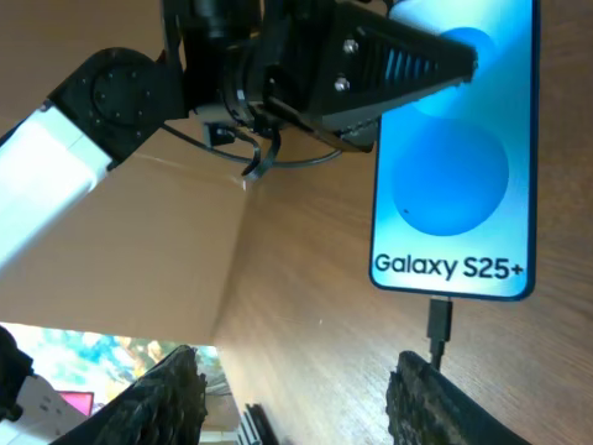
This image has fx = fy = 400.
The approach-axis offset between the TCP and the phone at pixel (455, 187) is 101 millimetres.
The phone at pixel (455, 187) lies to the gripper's right.
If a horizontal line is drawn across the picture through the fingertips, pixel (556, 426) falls below it.
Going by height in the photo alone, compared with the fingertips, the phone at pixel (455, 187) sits higher.
